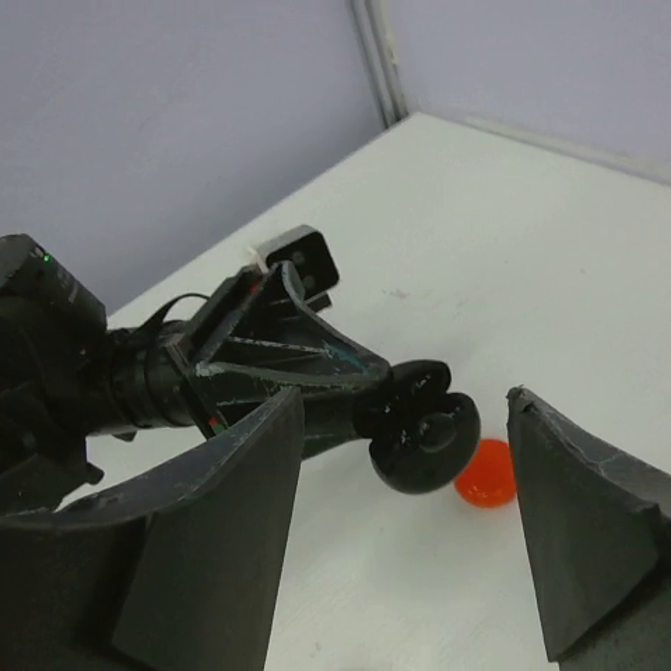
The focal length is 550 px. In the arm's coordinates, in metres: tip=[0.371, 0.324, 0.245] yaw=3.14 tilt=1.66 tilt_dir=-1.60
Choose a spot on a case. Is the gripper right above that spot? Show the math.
Case: pixel (424, 424)
Spot straight below the gripper: (495, 639)
Offset right in the image ≈ -0.007 m
Offset up in the image ≈ 0.035 m
Image right, in the arm's axes = (cos(yaw), sin(yaw)) = (cos(3.14), sin(3.14)) = (-1.000, 0.002)
Image up, in the arm's axes = (-sin(yaw), cos(yaw)) = (-0.002, -1.000)
Move = offset right × image right + offset up × image up = -0.007 × (-1.000, 0.002) + 0.035 × (-0.002, -1.000) = (0.007, -0.035) m
Target = tip + move = (0.371, 0.324) + (0.007, -0.035) = (0.378, 0.289) m
Length of the move = √(0.007² + (-0.035)²) = 0.036 m
Lined up (within 0.02 m)? 0.036 ≥ 0.02, so no
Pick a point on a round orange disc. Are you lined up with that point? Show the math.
Round orange disc: pixel (487, 473)
Spot straight below the gripper: (495, 639)
Offset right in the image ≈ 0.007 m
Offset up in the image ≈ 0.095 m
Image right, in the arm's axes = (cos(yaw), sin(yaw)) = (cos(3.14), sin(3.14)) = (-1.000, 0.002)
Image up, in the arm's axes = (-sin(yaw), cos(yaw)) = (-0.002, -1.000)
Move = offset right × image right + offset up × image up = 0.007 × (-1.000, 0.002) + 0.095 × (-0.002, -1.000) = (-0.007, -0.095) m
Target = tip + move = (0.371, 0.324) + (-0.007, -0.095) = (0.364, 0.229) m
Length of the move = √((-0.007)² + (-0.095)²) = 0.095 m
Lined up (within 0.02 m)? 0.095 ≥ 0.02, so no
